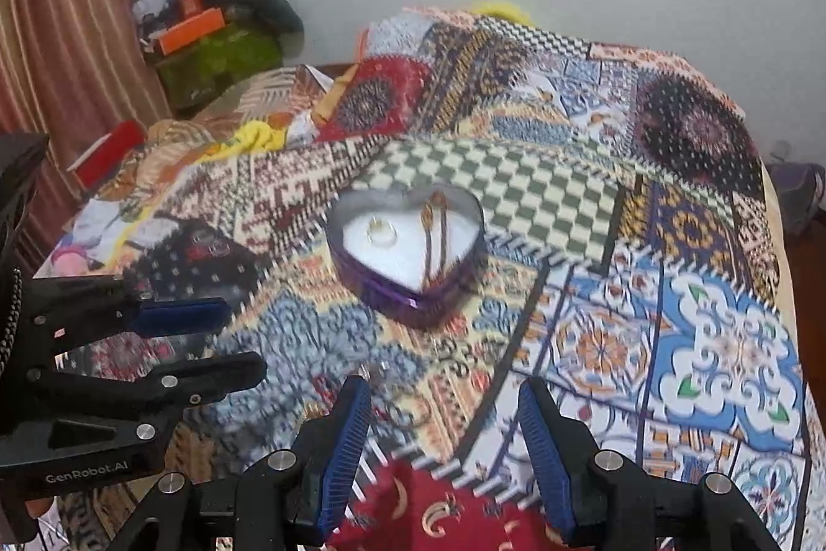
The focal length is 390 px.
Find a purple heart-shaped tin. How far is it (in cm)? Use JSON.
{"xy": [412, 306], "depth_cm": 20.7}
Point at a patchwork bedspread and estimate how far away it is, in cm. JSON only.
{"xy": [633, 281], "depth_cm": 24.1}
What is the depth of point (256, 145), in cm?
58.2
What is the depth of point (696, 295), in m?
0.227
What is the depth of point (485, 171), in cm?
30.6
